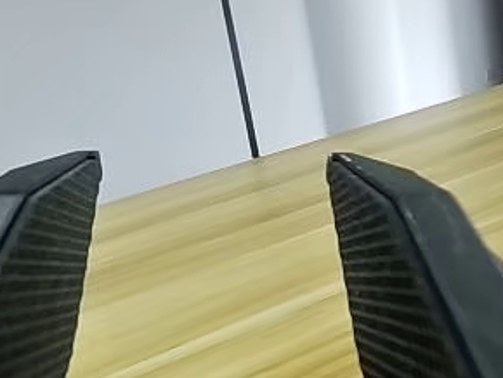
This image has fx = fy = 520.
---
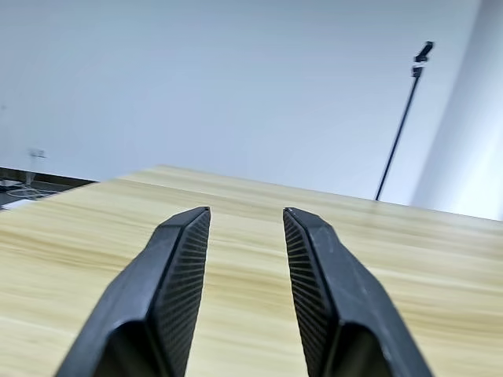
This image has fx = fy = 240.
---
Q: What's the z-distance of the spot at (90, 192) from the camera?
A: approx. 54.1 centimetres
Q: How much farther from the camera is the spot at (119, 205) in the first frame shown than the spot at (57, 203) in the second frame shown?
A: 46.7 centimetres
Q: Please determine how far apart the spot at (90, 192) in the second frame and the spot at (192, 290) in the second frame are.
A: approx. 58.2 centimetres
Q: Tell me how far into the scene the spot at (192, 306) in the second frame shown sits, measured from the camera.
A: approx. 7.9 centimetres
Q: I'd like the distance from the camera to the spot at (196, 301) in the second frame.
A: approx. 8.2 centimetres
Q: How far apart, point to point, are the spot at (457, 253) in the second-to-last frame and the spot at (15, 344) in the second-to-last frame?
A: approx. 5.5 centimetres
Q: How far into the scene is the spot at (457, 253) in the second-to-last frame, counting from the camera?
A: approx. 6.8 centimetres
